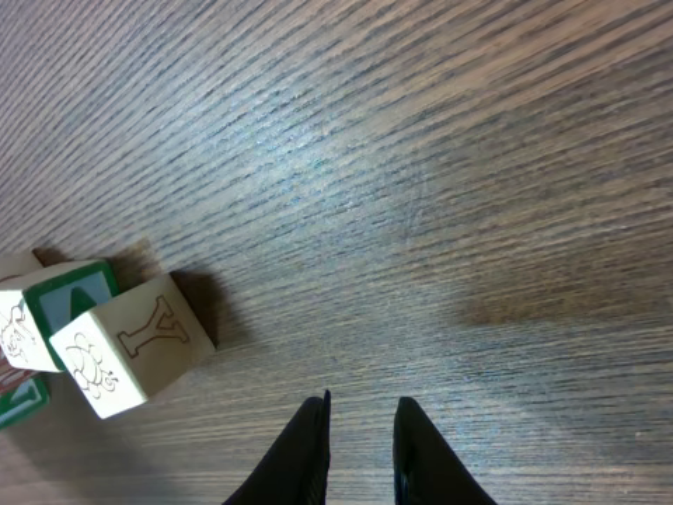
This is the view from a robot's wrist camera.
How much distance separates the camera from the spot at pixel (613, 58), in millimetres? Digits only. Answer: 75
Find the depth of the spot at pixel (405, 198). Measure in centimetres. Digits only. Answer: 10.3
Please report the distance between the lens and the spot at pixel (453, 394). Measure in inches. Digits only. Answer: 4.5
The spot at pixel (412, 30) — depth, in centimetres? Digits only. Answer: 9.0
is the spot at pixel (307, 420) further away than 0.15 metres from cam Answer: no
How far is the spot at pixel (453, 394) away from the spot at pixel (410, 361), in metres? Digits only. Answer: 0.014
